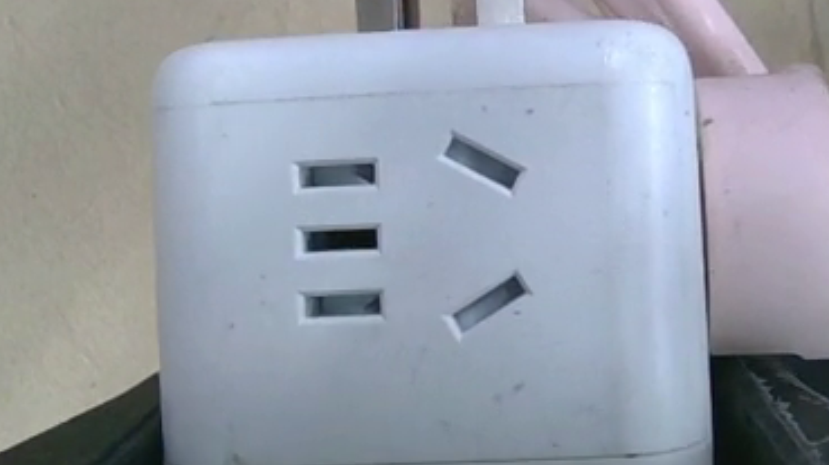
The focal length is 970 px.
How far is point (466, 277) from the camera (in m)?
0.096
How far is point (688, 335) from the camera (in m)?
0.098
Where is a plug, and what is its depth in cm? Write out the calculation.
Location: (427, 187)
Endpoints: (161, 323), (707, 303)
Apparent span = √((707 − 161)² + (323 − 303)²) = 546 px
True span ≈ 5.5 cm
Distance from the camera = focal length × true span / apparent span = 970 × 5.5 / 546 = 9.8 cm
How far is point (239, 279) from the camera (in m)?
0.096
